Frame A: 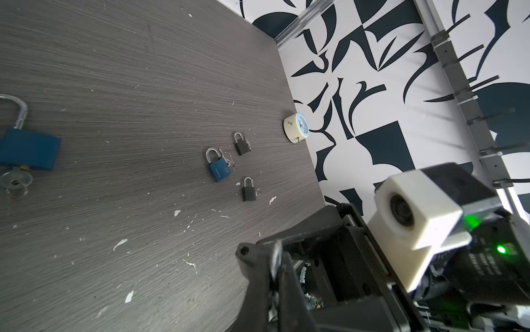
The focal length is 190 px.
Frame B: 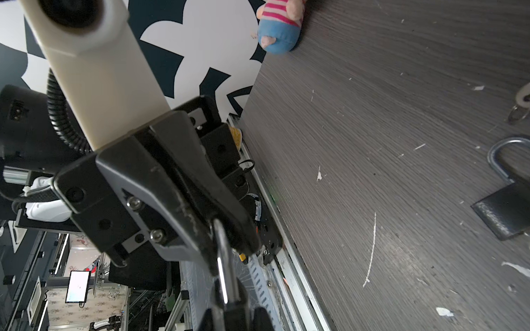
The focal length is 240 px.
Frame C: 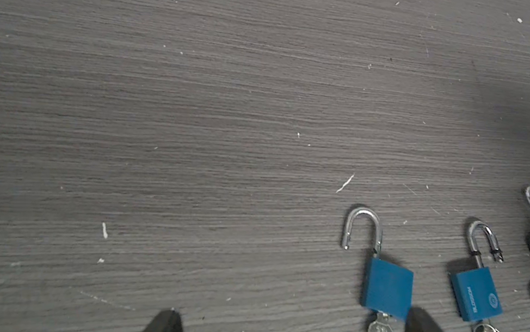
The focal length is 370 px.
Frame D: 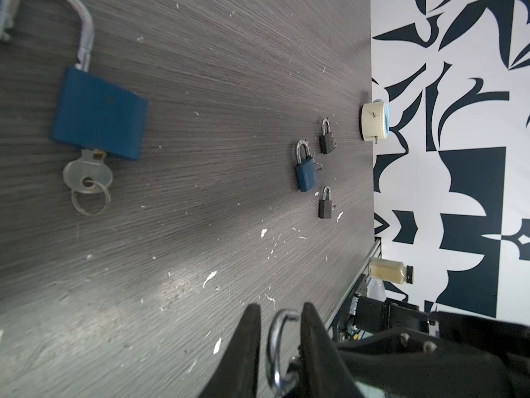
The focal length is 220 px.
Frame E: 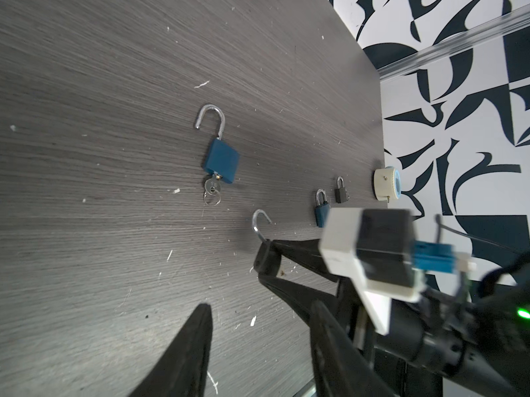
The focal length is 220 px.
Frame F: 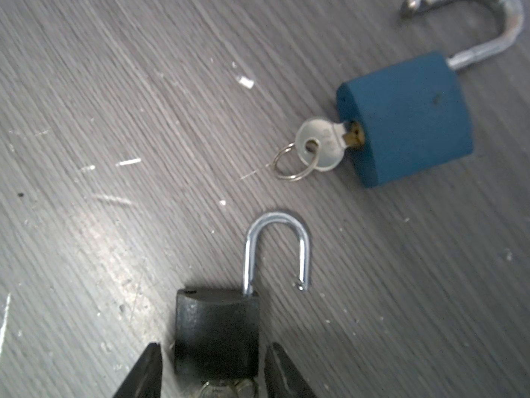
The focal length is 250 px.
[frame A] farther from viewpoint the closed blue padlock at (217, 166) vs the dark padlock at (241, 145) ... The dark padlock.
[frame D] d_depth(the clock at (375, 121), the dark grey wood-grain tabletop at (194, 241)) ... 309 mm.
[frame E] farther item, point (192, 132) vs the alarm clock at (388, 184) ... The alarm clock at (388, 184).
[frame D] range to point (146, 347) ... 159 mm.
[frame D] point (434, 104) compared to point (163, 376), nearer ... Point (163, 376).
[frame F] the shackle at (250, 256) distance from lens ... 103 mm.
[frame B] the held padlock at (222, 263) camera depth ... 70 mm.
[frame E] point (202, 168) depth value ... 239 mm.
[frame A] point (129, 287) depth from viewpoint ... 228 mm.
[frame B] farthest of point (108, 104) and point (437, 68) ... Point (437, 68).
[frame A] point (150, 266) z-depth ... 250 mm.
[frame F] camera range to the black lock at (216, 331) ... 91 mm.
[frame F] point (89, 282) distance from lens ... 94 mm.
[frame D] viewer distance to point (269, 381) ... 63 mm.
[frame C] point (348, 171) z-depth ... 322 mm.
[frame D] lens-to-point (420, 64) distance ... 571 mm.
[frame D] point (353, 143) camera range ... 487 mm.
